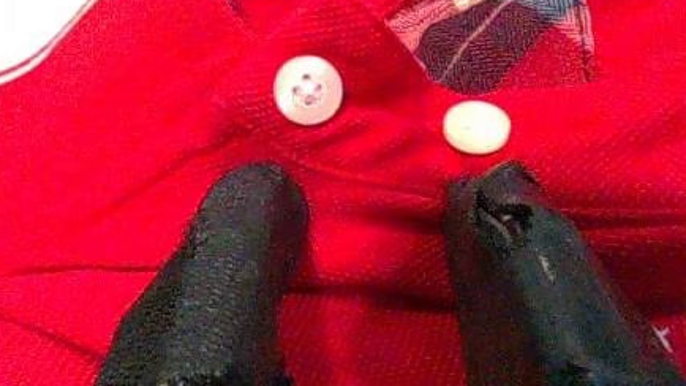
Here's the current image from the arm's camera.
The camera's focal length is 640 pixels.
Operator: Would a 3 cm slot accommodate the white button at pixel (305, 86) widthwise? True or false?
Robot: True.
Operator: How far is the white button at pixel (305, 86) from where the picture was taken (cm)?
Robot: Its depth is about 10.7 cm.
